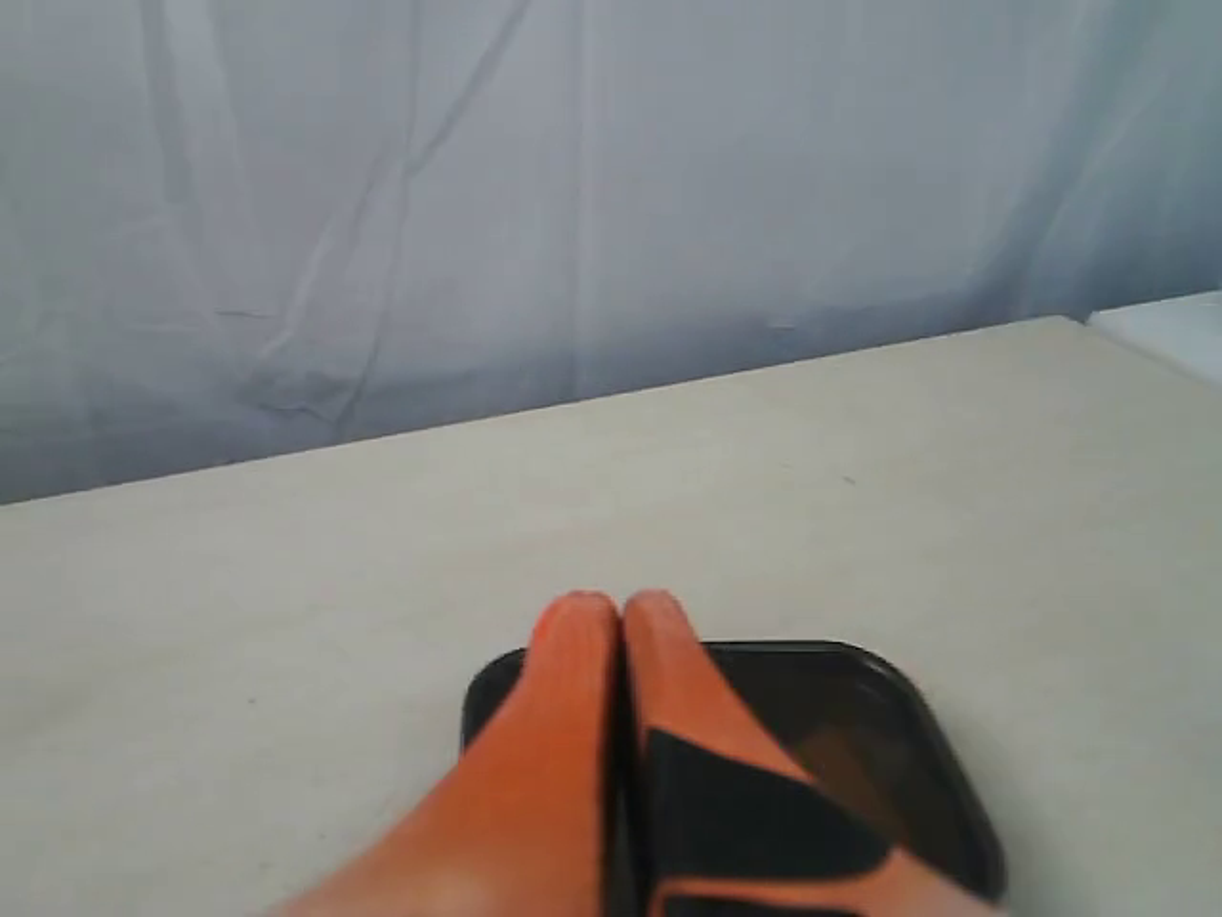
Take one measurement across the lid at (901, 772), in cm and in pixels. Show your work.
Real size ≈ 15.1 cm
Endpoints: (781, 642), (1003, 884)
Size in the image = √((1003 − 781)² + (884 − 642)²) = 328 px
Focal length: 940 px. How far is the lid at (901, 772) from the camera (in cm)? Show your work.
Depth = focal length × real size / size in the image = 940 × 15.1 / 328 = 43.3 cm
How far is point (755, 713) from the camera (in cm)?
48.9
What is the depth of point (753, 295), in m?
0.91
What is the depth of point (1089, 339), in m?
1.01
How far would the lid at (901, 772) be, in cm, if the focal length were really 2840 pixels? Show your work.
Depth = focal length × real size / size in the image = 2840 × 15.1 / 328 = 130.7 cm
